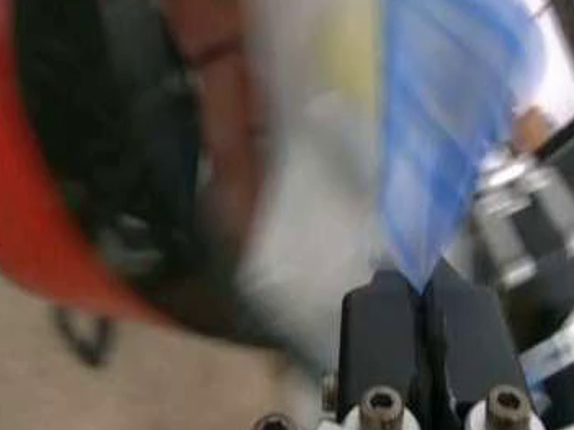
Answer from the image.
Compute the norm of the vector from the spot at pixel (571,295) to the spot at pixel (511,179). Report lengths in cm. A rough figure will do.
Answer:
5 centimetres
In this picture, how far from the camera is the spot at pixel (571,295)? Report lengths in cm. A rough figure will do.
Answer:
23 centimetres
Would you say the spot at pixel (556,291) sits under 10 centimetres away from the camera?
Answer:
no
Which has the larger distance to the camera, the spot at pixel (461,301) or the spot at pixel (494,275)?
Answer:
the spot at pixel (494,275)
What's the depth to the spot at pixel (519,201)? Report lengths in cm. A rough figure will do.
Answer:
25 centimetres
